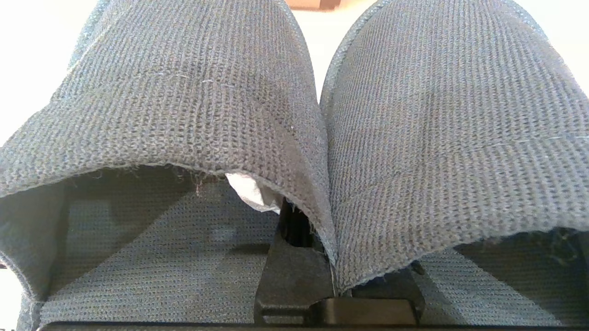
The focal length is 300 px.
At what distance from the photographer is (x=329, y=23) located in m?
0.575

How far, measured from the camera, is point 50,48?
1.873ft

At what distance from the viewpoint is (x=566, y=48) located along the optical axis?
0.574 metres

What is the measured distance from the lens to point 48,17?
572mm

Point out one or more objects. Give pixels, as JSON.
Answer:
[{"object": "slippers", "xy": [193, 92]}]
